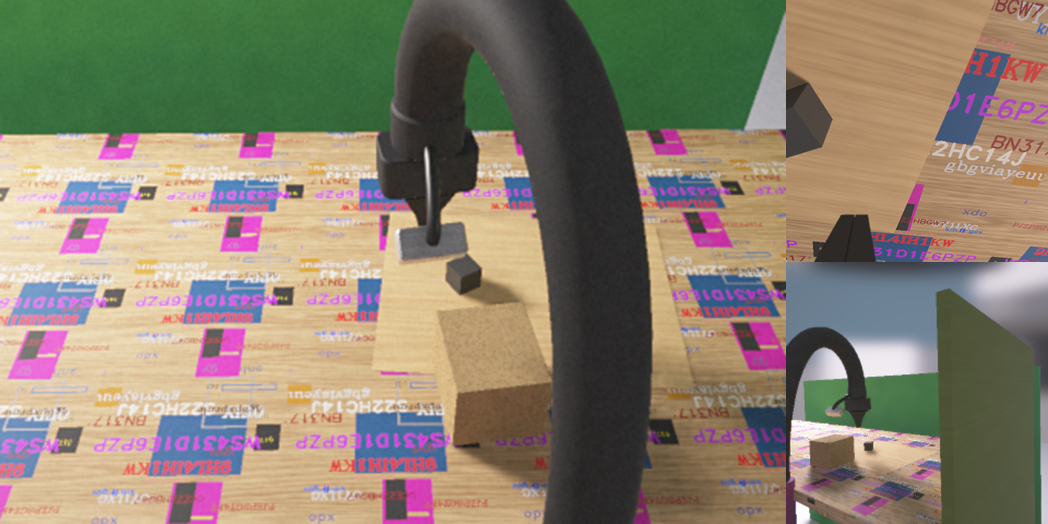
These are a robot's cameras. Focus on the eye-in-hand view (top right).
(1) Between the spot at [825, 25] and the cube at [792, 122], what's the distance? Measure in centimetres. Answer in JSON.
Solution: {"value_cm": 5.7}
(2) How far away does the spot at [959, 161] sit from the point where this was shot? Measure in centimetres. Answer in JSON.
Solution: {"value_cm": 21.1}
(3) What depth does the camera see the spot at [925, 250] at? Measure in centimetres. Answer in JSON.
Solution: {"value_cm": 28.9}
(4) Would the spot at [867, 140] be farther from the viewpoint than the cube at [792, 122]? Answer in JSON.
Solution: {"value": true}
